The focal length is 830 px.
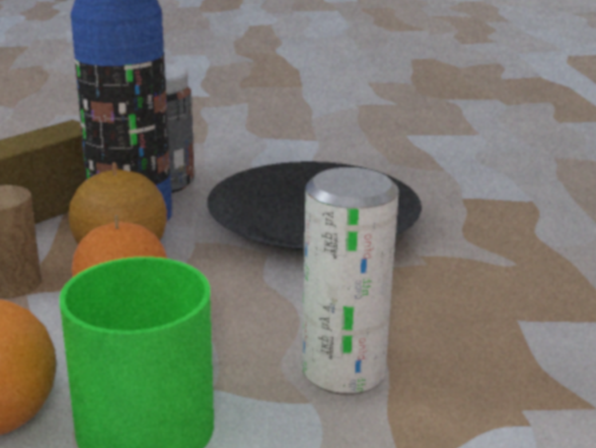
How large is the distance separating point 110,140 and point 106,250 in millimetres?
149

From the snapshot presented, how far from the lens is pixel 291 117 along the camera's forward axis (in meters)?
1.01

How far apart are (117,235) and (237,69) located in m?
0.68

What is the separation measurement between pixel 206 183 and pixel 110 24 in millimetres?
224

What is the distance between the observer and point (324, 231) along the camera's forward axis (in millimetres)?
475

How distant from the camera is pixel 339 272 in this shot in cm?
48.2

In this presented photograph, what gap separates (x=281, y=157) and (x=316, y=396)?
1.343ft

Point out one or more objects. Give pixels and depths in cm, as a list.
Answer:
- mug [139, 373]: 42.4 cm

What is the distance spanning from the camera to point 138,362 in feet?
1.38

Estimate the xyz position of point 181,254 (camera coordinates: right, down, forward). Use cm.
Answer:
(-9.7, 2.5, 68.6)

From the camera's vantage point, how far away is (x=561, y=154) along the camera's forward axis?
0.91 m

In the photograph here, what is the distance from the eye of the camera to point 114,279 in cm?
48.4

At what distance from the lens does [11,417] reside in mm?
452

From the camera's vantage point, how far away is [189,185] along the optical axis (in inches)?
32.12

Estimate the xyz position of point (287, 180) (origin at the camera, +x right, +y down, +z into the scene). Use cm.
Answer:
(-1.1, -4.2, 80.3)
